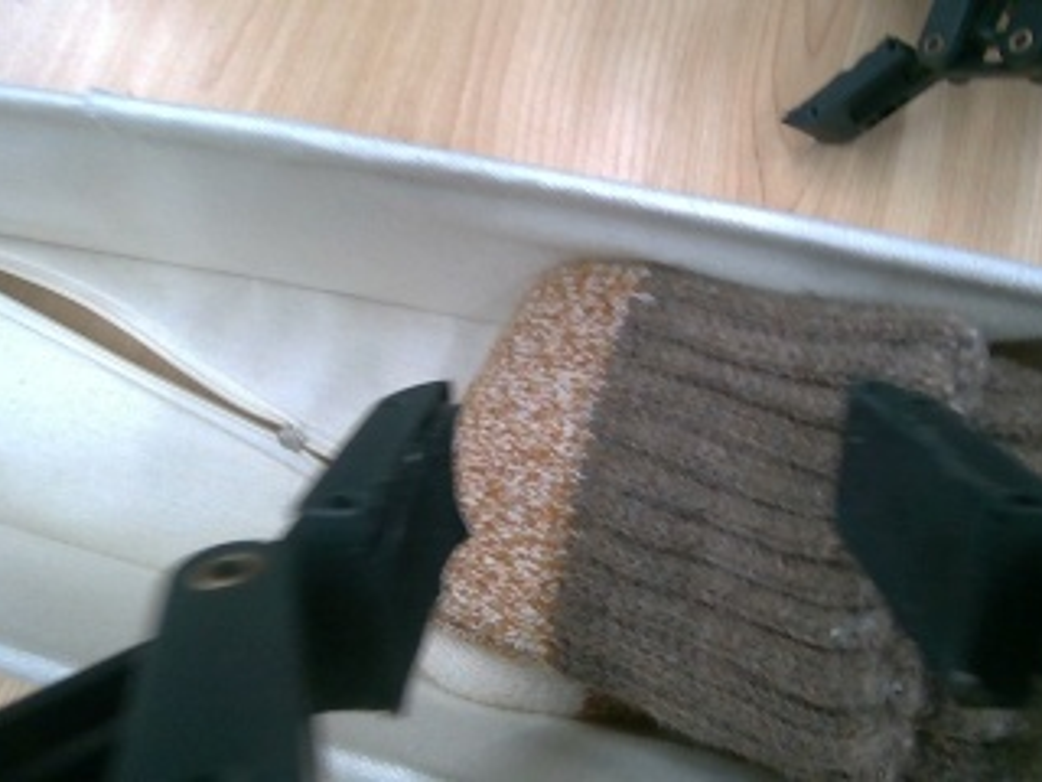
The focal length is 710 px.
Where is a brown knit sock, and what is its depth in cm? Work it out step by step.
Pixel: (656, 575)
Opposite edges: (677, 731), (825, 300)
Span in pixels = sqrt((825 - 677)^2 + (731 - 300)^2) = 456 px
Real span ≈ 8.8 cm
Depth = focal length * real span / span in pixels = 710 * 8.8 / 456 = 13.7 cm
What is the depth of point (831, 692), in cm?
12.2
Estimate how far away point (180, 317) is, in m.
0.227
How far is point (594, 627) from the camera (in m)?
0.139
